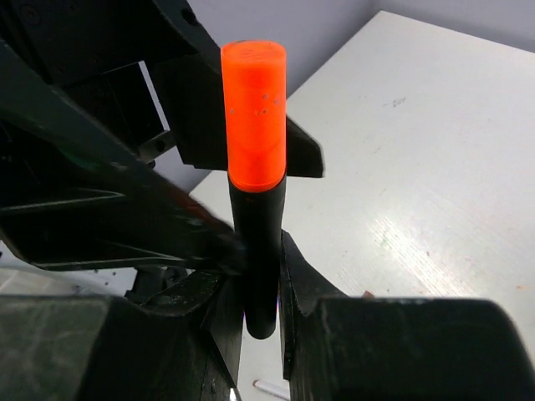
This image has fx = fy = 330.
Guess how far the orange cap located at (253, 64) is from the lens. Report lengths in centimeters. Leave out the unit. -> 6.9
Tell me how wide the orange cap located at (253, 64) is. Report lengths in centimeters. Leave out the unit. -> 1.4
What's the biggest dimension of the orange cap located at (253, 64) in centimeters? Leave out the unit. -> 3.6
